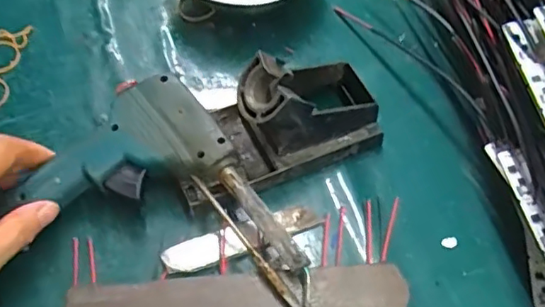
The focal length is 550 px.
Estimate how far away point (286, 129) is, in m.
0.343
